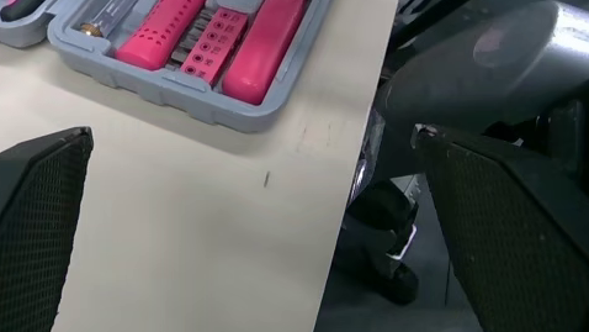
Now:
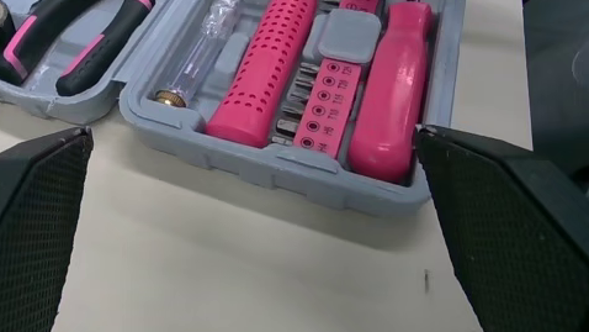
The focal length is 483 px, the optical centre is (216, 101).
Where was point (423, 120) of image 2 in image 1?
[283, 59]
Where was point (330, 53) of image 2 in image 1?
[225, 4]
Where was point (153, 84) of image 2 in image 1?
[78, 17]
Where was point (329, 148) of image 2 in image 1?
[207, 75]
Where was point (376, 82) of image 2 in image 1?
[256, 28]
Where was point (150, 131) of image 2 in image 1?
[69, 53]
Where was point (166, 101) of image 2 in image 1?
[87, 32]
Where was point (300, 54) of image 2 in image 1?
[203, 3]
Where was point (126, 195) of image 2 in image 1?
[48, 103]
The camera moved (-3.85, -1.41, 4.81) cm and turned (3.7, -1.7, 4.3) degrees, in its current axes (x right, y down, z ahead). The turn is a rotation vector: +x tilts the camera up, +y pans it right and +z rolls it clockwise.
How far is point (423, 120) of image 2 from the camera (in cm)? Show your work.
In image 1: (283, 59)
Lens distortion: small
With the camera's turn undone = (283, 59) rotated by (-3.7, 1.7, -4.3) degrees = (295, 85)
Shift in x = 295 - 423 = -128 px
Pixels from centre = 295 - 216 = 79 px
Depth = (focal length * move right - pixels from centre * move ahead) / shift = (483 * (-3.85) - 79 * 4.81) / (-128) = (-1859.55 - 379.99) / (-128) = -2239.54 / (-128) = 17.5 cm
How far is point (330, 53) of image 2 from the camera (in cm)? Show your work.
In image 1: (225, 4)
Lens distortion: small
With the camera's turn undone = (225, 4) rotated by (-3.7, 1.7, -4.3) degrees = (233, 35)
Shift in x = 233 - 330 = -97 px
Pixels from centre = 233 - 216 = 17 px
Depth = (focal length * move right - pixels from centre * move ahead) / shift = (483 * (-3.85) - 17 * 4.81) / (-97) = (-1859.55 - 81.77) / (-97) = -1941.32 / (-97) = 20.0 cm
